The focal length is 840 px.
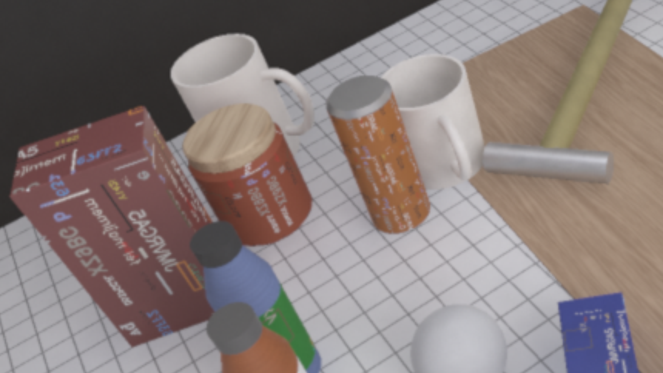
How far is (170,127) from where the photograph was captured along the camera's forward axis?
1.13 metres

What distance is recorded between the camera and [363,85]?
2.177 ft

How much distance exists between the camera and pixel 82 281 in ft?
2.21

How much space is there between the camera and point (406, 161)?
0.68m

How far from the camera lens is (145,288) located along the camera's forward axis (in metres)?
0.69

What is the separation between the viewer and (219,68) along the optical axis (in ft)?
2.82

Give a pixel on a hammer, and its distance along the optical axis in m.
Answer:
[569, 114], 0.729 m

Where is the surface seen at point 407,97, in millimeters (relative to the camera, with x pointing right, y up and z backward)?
(70, 80, -770)

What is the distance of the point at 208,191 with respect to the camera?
0.73 m

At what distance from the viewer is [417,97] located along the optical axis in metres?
0.77

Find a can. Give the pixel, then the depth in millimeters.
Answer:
(380, 153), 663 millimeters
